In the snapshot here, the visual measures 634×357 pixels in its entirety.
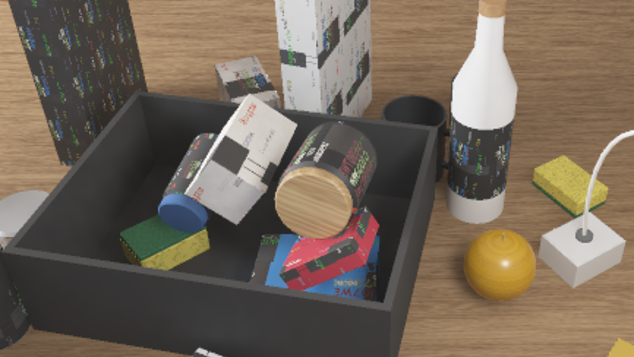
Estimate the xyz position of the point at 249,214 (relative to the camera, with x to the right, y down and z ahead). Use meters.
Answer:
(-0.085, 0.045, 1.033)

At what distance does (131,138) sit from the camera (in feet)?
3.43

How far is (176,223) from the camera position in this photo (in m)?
0.94

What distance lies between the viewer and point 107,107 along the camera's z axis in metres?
1.13

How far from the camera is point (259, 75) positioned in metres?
1.15

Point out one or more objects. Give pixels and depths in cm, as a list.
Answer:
- bottle (482, 122): 89.5 cm
- box (76, 29): 102.8 cm
- sponge (568, 186): 99.7 cm

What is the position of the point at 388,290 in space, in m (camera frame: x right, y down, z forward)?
(0.070, 0.108, 0.761)

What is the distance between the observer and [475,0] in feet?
4.82

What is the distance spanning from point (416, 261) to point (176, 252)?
28.3 cm

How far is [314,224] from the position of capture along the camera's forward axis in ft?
2.72

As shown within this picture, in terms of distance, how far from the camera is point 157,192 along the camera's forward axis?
1.08 metres

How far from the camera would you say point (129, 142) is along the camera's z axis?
3.420 ft
